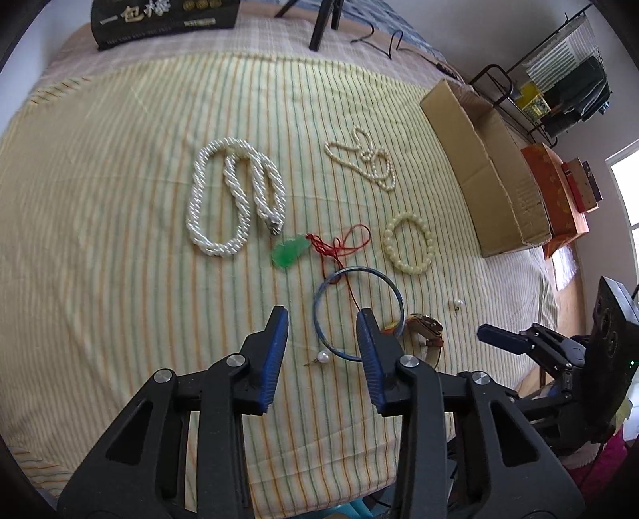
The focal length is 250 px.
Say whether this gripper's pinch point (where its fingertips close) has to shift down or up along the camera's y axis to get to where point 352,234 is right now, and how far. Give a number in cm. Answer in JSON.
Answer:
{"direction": "up", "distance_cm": 4.9}

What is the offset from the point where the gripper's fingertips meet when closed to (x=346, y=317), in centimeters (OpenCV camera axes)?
(2.0, 1.4, 4.6)

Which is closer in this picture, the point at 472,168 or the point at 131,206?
the point at 131,206

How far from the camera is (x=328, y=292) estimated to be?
177 mm

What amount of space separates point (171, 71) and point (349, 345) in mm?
324

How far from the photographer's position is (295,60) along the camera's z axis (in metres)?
0.241

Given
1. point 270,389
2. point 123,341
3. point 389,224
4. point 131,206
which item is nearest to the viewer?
point 270,389

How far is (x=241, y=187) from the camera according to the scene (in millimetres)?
175

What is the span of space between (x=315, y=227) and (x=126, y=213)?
5.72 inches

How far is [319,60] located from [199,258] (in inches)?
11.32

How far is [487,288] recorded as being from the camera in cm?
24.4

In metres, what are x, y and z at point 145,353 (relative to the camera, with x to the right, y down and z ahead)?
(-0.113, 0.065, 0.119)

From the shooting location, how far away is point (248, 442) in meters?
0.125

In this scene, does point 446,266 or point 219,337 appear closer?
point 219,337

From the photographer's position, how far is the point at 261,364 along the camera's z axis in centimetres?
7.5

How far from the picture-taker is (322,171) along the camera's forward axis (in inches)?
7.94

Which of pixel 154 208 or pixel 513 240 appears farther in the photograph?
pixel 513 240

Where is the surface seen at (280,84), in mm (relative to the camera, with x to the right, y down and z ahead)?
(-43, -180, 219)

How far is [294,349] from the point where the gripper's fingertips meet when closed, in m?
0.045

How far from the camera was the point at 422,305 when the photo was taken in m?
0.205

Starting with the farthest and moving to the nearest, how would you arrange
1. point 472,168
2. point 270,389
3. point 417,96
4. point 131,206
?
1. point 417,96
2. point 472,168
3. point 131,206
4. point 270,389

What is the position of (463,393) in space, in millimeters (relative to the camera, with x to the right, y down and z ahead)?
(48, 48, 62)

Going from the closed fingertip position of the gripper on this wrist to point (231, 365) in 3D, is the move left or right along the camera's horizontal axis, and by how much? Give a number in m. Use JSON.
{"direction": "left", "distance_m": 0.029}

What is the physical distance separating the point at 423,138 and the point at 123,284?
34.8 centimetres

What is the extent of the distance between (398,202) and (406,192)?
0.063 feet

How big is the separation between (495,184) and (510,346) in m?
0.174

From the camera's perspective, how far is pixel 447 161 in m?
0.279
